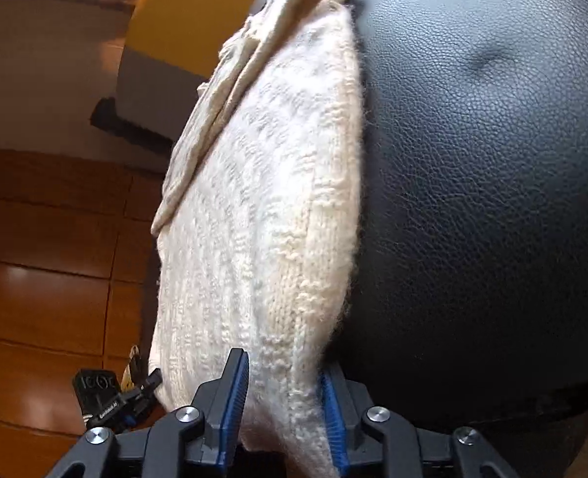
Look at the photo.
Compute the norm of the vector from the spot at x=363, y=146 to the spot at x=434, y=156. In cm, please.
The spot at x=363, y=146 and the spot at x=434, y=156 are 4 centimetres apart.
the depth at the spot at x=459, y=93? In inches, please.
From the lens, the spot at x=459, y=93 is about 4 inches away.
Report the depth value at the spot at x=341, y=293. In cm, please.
The spot at x=341, y=293 appears at a camera distance of 12 centimetres.
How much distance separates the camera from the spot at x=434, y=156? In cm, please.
The z-distance from the camera to the spot at x=434, y=156 is 10 centimetres.
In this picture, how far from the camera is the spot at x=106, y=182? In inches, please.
Looking through the camera, the spot at x=106, y=182 is about 60 inches away.
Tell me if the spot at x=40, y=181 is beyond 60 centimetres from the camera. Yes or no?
Yes
